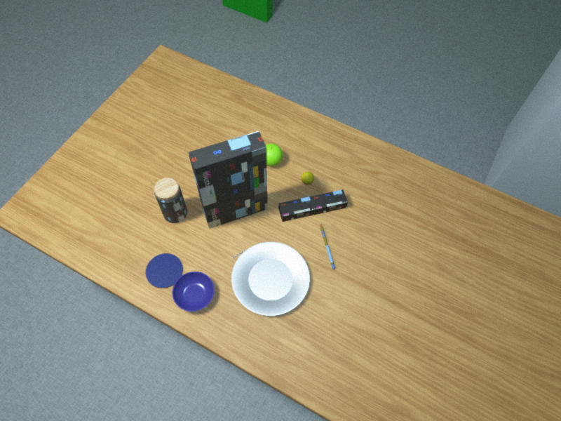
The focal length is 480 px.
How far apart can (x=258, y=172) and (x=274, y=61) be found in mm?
1693

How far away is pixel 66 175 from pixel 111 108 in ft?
0.92

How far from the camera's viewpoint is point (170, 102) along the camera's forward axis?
1.60 m

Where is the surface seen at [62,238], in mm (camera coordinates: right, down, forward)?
(-614, 78, 1347)

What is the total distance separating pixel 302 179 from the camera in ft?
4.67

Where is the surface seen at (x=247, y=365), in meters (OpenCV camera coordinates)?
(-0.083, 0.386, 1.185)

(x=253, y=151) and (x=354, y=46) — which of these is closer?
(x=253, y=151)

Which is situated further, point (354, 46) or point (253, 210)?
point (354, 46)

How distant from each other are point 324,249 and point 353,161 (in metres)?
0.32

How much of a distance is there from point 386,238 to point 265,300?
0.39 meters

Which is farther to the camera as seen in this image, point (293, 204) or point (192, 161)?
point (293, 204)

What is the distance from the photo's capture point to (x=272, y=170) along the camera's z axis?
57.82 inches

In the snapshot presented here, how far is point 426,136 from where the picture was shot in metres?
2.49

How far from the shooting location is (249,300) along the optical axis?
1.25 m

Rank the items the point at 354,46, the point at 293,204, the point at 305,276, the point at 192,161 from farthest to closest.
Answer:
the point at 354,46, the point at 293,204, the point at 305,276, the point at 192,161

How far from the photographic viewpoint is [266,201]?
1.36 m

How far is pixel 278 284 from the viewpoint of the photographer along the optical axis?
4.218 ft

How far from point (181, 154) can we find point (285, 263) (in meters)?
0.49

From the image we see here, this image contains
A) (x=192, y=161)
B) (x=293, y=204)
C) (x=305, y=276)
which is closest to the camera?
(x=192, y=161)

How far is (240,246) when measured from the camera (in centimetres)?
134.3

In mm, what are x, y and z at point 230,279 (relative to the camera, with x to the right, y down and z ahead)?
(-136, 187, 1295)

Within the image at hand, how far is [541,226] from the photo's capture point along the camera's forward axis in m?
1.39

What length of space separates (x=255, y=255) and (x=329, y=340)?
30.3 cm
